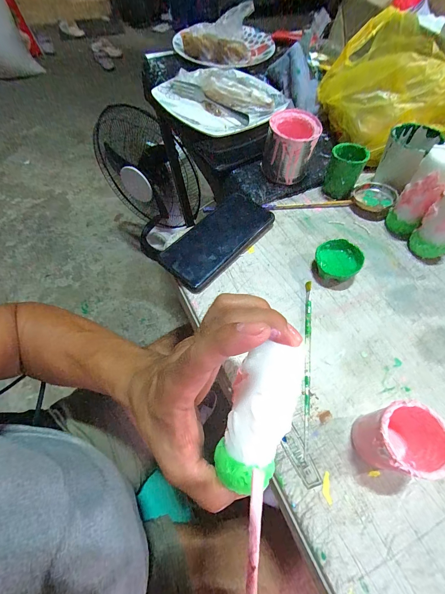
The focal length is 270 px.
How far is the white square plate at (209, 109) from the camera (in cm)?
48.0
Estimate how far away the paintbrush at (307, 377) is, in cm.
28.7
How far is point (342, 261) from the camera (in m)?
0.323
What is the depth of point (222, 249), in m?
0.354
